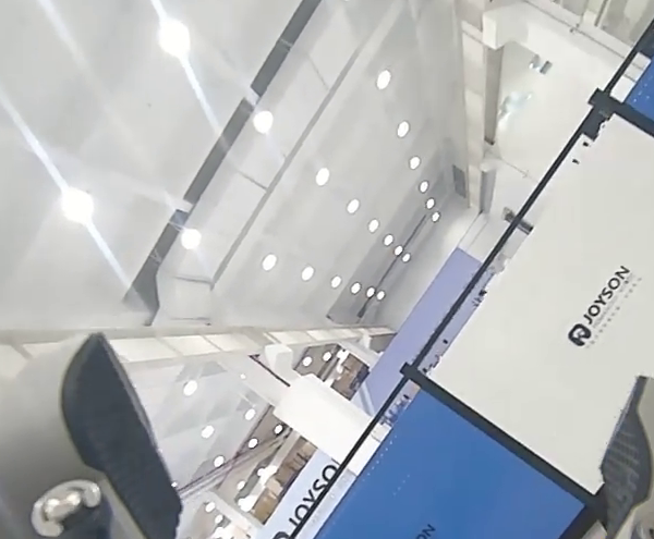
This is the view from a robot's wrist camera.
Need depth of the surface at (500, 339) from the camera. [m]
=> 2.35
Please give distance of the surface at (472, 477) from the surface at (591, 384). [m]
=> 0.69
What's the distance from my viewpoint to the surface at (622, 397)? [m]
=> 2.17
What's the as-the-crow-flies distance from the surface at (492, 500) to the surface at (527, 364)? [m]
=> 0.66
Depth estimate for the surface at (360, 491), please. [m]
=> 2.45
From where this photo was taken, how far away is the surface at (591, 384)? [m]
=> 2.21
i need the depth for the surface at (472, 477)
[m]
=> 2.30
